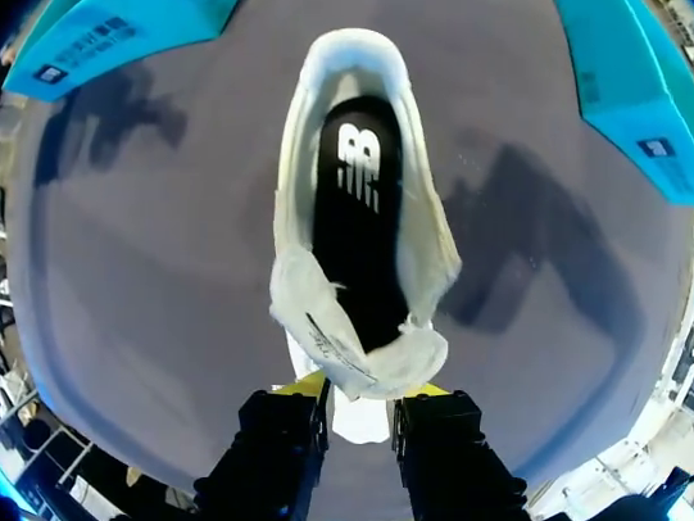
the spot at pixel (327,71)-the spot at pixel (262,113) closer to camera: The spot at pixel (327,71).
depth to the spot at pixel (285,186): 5.1in.
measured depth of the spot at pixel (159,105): 7.4in.
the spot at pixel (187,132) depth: 7.7in.
